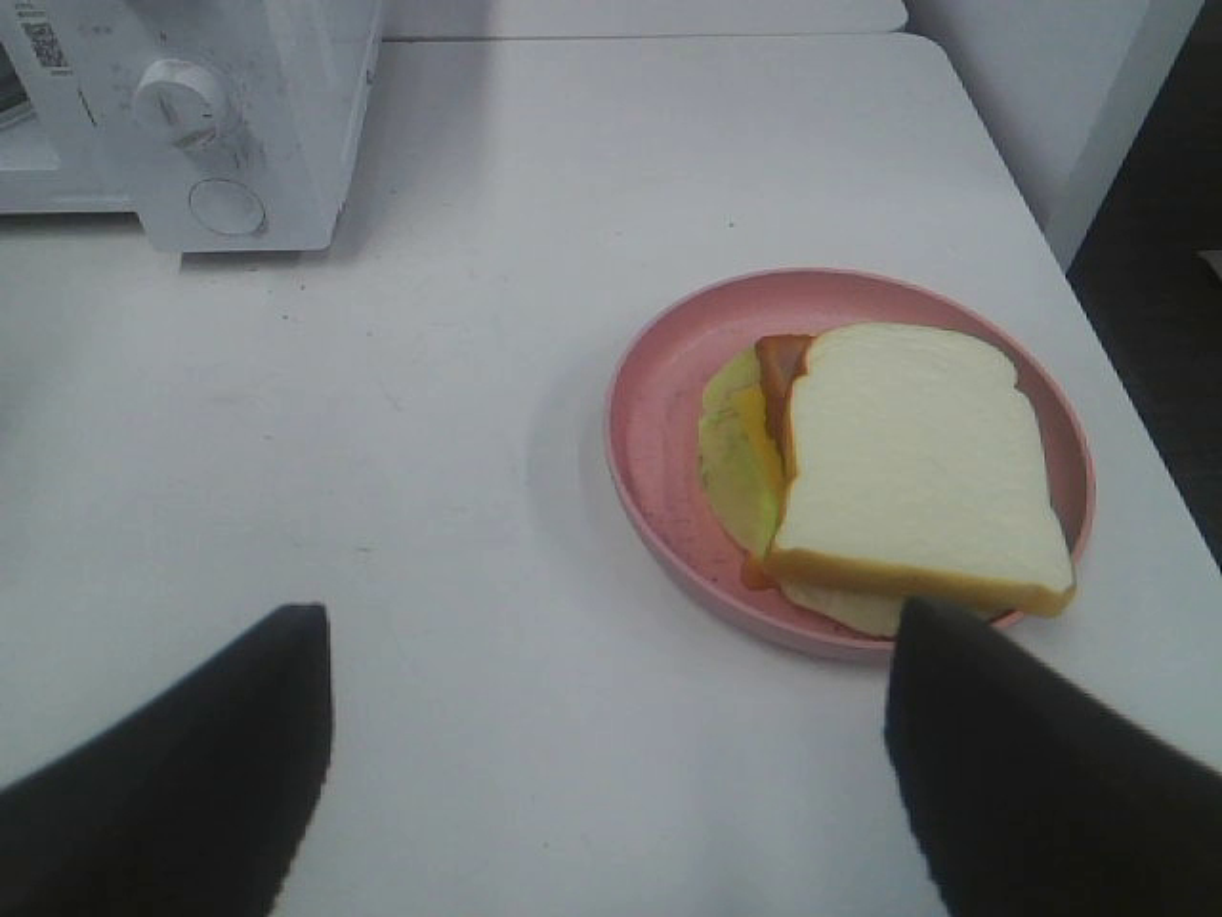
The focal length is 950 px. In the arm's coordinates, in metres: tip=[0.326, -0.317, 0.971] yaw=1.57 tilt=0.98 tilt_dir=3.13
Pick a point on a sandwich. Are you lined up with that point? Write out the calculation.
Sandwich: at (917, 467)
Spot straight below the gripper: below the picture
Gap right in the picture ≈ 0.128 m
Gap up in the picture ≈ 0.156 m
Picture right, in the arm's axes = (cos(yaw), sin(yaw)) = (cos(1.57), sin(1.57)) = (0.001, 1.000)
Picture up, in the arm's axes = (-sin(yaw), cos(yaw)) = (-1.000, 0.001)
Move = gap right · picture right + gap up · picture up = 0.128 · (0.001, 1.000) + 0.156 · (-1.000, 0.001) = (-0.156, 0.128) m
Target = tip + move = (0.326, -0.317) + (-0.156, 0.128) = (0.170, -0.189) m
Length of the move = √((-0.156)² + 0.128²) = 0.202 m
Lined up (within 0.02 m)? 0.202 ≥ 0.02, so no
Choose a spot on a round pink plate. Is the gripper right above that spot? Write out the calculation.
Round pink plate: at (659, 411)
Spot straight below the gripper: below the picture
Gap right in the picture ≈ 0.033 m
Gap up in the picture ≈ 0.219 m
Picture right, in the arm's axes = (cos(yaw), sin(yaw)) = (cos(1.57), sin(1.57)) = (0.001, 1.000)
Picture up, in the arm's axes = (-sin(yaw), cos(yaw)) = (-1.000, 0.001)
Move = gap right · picture right + gap up · picture up = 0.033 · (0.001, 1.000) + 0.219 · (-1.000, 0.001) = (-0.219, 0.033) m
Target = tip + move = (0.326, -0.317) + (-0.219, 0.033) = (0.107, -0.284) m
Length of the move = √((-0.219)² + 0.033²) = 0.221 m
Lined up (within 0.02 m)? 0.221 ≥ 0.02, so no
